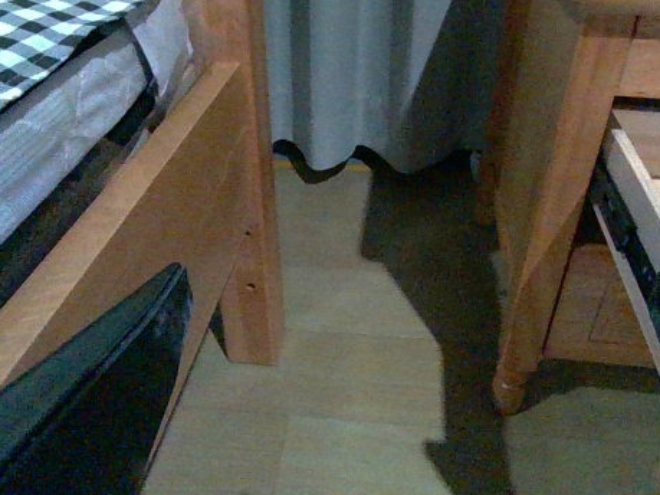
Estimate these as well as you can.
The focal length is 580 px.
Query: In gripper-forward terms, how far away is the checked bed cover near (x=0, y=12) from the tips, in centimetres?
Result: About 22.2 cm along the axis.
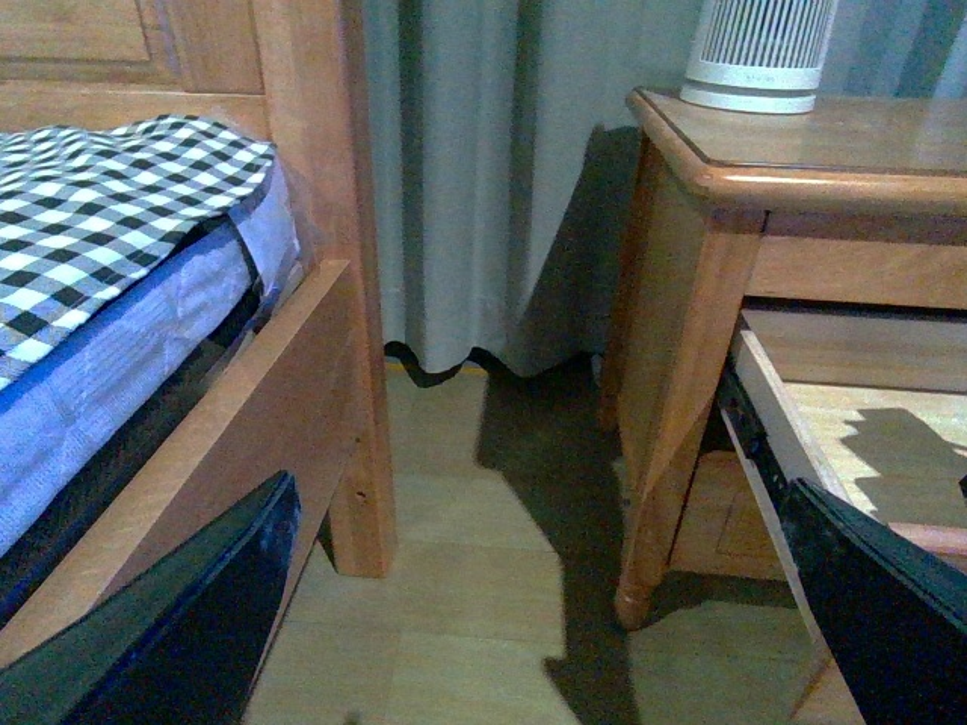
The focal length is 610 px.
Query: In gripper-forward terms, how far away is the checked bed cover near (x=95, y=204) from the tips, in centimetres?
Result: About 22.4 cm along the axis.
